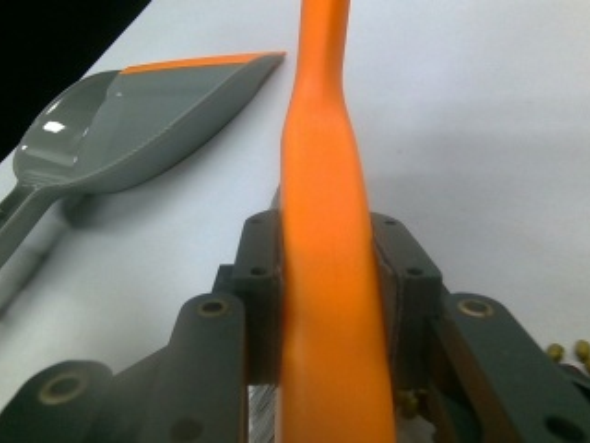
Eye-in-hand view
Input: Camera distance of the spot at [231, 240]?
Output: 7.3 inches
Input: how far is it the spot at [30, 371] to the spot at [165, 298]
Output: 3.2 inches
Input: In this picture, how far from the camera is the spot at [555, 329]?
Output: 4.5 inches
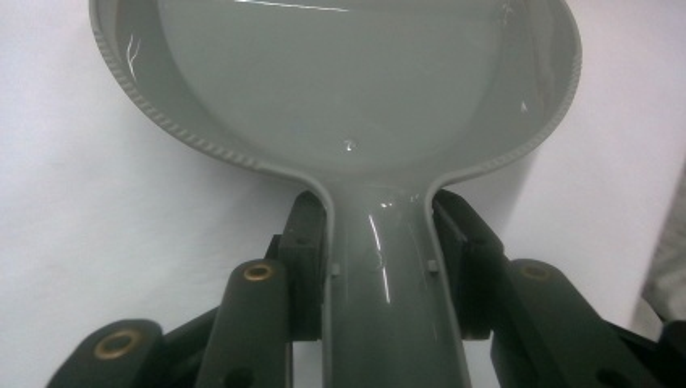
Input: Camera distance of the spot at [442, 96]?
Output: 6.2 inches
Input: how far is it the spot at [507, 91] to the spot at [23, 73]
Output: 8.6 inches
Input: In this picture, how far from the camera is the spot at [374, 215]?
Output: 3.5 inches
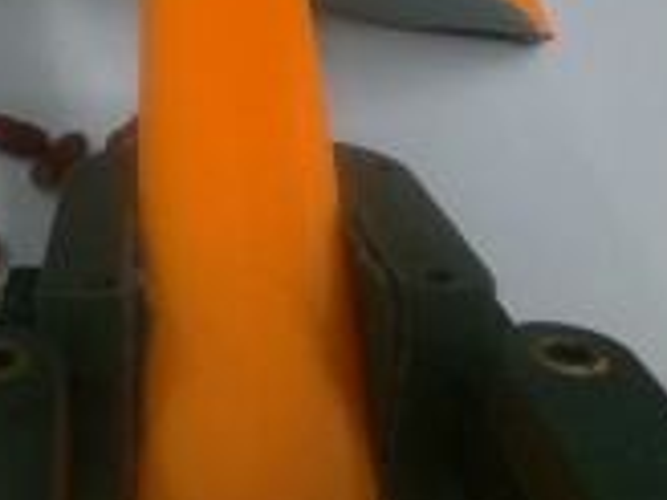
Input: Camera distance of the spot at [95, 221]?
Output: 3.3 inches
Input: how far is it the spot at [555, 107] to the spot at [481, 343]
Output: 6.1 inches
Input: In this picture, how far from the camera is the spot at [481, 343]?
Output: 3.1 inches
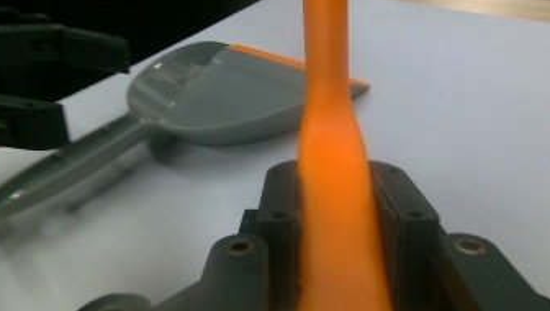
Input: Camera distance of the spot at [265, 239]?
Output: 3.0 inches
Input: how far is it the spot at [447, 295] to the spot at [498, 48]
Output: 11.5 inches
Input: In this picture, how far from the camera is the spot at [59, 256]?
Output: 8.8 inches
